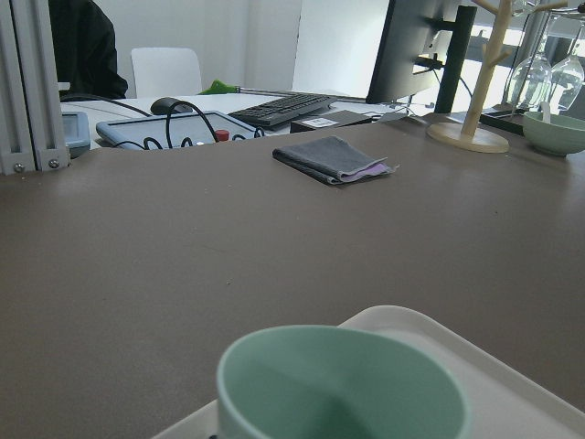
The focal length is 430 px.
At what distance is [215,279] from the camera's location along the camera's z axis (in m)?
0.33

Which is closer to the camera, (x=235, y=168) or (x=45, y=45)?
(x=45, y=45)

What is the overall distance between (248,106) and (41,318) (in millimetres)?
1065

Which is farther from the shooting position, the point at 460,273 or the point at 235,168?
the point at 235,168

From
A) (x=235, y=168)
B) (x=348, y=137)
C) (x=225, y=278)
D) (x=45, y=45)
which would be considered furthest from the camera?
(x=348, y=137)

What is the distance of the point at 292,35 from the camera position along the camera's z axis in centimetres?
224.0

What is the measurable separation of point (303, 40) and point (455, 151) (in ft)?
5.77

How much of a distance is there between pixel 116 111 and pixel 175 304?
0.88 meters

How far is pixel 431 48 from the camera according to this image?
102.1 cm

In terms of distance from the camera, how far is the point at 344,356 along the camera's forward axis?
6.22 inches

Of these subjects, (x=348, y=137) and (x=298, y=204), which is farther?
(x=348, y=137)

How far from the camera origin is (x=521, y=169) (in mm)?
683

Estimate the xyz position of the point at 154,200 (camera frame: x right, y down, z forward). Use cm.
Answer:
(-14.1, -2.2, 43.1)

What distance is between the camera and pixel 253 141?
642 millimetres

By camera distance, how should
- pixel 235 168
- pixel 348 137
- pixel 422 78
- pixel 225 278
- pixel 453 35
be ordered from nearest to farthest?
pixel 225 278
pixel 235 168
pixel 348 137
pixel 453 35
pixel 422 78

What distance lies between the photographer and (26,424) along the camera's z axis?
205mm

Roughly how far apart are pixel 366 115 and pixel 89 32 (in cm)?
86.6

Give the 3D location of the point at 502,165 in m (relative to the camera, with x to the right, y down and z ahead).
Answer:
(0.340, -0.093, 0.691)

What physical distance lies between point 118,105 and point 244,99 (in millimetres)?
401

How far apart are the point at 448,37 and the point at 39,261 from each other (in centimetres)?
109.0

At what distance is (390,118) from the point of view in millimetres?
1046

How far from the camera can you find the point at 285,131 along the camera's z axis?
1075 millimetres

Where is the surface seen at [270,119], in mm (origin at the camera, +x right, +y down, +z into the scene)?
(-57, -255, 1055)
